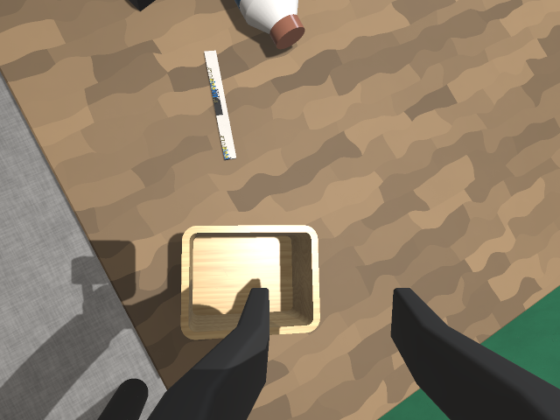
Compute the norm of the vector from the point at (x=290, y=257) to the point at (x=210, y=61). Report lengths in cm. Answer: 19.9
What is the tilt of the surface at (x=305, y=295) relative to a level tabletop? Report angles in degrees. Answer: 90
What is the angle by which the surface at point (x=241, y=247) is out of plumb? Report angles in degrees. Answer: 90
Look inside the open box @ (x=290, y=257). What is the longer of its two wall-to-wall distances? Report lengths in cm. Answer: 8.8
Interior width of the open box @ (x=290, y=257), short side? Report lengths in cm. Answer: 6.8
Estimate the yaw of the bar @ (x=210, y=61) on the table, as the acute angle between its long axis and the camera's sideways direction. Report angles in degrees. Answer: 79
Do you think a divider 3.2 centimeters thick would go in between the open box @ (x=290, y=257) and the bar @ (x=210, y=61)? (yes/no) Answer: yes
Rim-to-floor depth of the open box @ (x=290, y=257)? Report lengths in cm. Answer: 6.5
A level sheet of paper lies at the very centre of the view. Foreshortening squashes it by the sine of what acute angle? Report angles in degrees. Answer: 77
